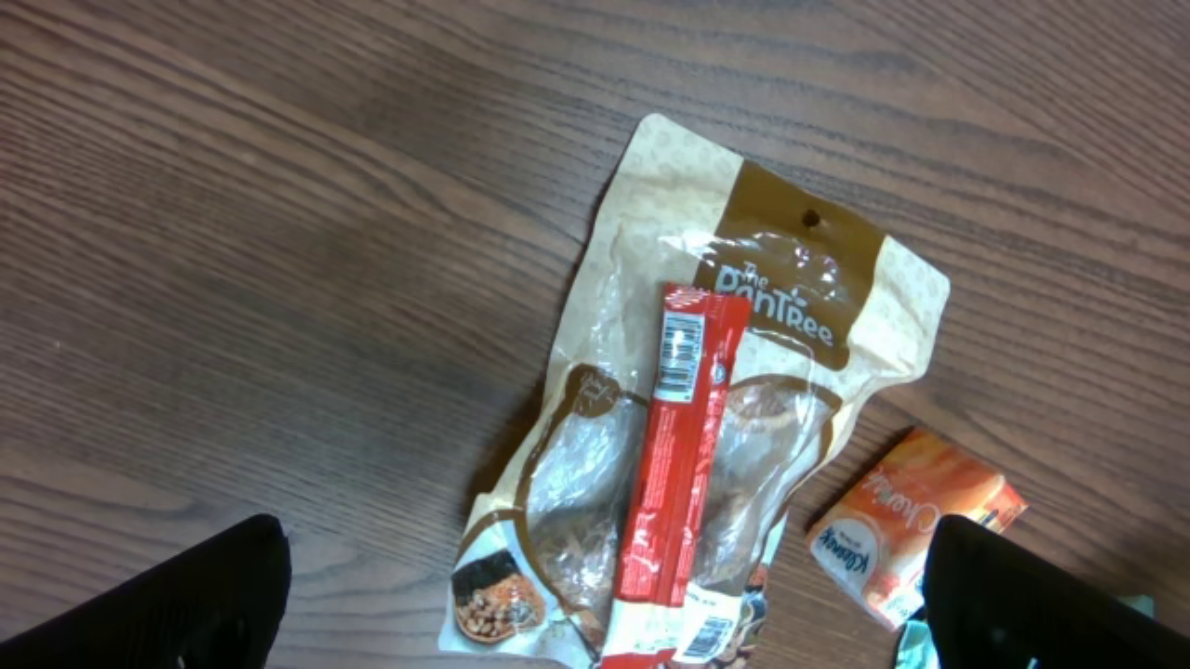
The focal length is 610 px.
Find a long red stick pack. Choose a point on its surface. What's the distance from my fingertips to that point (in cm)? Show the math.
Where the fingertips would meet: at (591, 549), depth ≈ 9.5 cm
Long red stick pack: at (674, 484), depth ≈ 23.0 cm
Ahead = object depth - fingertip depth = 23.0 - 9.5 = 13.5 cm
Right of the fingertips ≈ 3.0 cm
Down from the fingertips ≈ 2.3 cm
Total distance = sqrt(ahead^2 + right^2 + down^2) = sqrt(13.5^2 + 3.0^2 + 2.3^2) = 14.0 cm
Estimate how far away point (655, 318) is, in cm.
22.8
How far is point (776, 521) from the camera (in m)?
0.265
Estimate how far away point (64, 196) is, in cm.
21.4
